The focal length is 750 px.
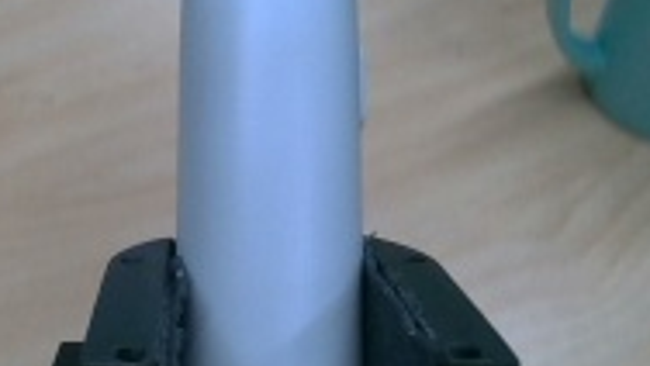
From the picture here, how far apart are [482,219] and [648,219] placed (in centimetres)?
6.3

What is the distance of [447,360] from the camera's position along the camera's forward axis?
2.98 inches

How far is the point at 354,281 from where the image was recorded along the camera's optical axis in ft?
0.321

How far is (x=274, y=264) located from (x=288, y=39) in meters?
0.029

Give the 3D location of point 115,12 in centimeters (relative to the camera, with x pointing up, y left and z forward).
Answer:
(8.0, 9.8, 34.9)

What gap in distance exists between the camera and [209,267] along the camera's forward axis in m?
0.093

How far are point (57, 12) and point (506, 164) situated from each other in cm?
21.1

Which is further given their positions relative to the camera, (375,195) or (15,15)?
(15,15)

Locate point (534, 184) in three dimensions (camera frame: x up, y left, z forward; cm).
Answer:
(-0.2, -8.0, 31.5)

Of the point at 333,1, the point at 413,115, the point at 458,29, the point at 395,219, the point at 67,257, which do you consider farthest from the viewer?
the point at 458,29

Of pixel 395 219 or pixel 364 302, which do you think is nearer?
pixel 364 302

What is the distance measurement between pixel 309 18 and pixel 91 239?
0.196 metres

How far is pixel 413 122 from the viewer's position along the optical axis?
0.328 metres

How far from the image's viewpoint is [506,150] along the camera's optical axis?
0.324 meters

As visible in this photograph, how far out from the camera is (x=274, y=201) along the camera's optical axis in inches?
3.68

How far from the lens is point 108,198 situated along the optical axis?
0.933 ft

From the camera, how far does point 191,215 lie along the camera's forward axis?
0.096m

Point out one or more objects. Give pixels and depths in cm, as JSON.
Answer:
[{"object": "smooth barrel", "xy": [271, 222], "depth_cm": 9.3}]
